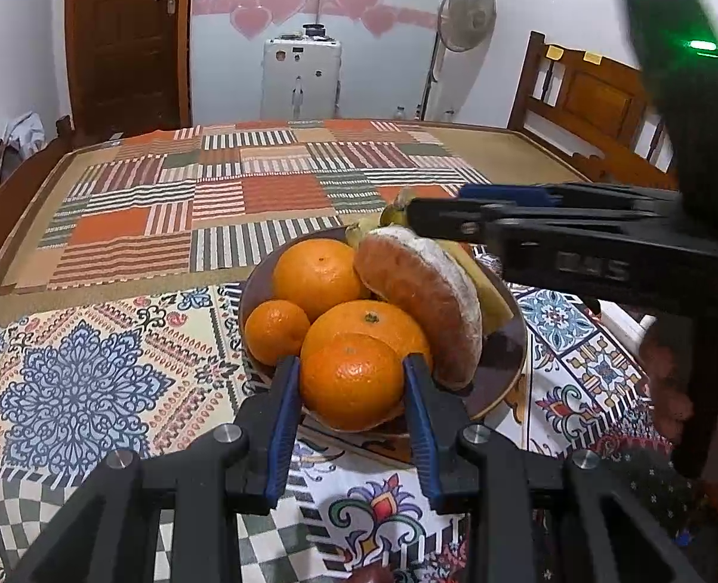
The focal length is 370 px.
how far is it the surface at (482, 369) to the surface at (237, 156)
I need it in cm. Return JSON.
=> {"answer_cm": 90.2}
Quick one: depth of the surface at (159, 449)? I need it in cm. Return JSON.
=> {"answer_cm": 17.2}
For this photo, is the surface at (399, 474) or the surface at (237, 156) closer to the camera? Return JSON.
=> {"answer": "surface at (399, 474)"}
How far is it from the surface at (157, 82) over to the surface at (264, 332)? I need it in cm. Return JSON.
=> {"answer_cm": 259.7}
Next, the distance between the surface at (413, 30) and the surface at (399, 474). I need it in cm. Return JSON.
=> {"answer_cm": 230.0}
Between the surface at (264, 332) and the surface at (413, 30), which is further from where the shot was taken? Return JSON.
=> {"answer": "surface at (413, 30)"}
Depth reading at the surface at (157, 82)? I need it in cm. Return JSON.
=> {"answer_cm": 191.3}
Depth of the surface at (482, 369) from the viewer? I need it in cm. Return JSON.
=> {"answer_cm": 22.3}
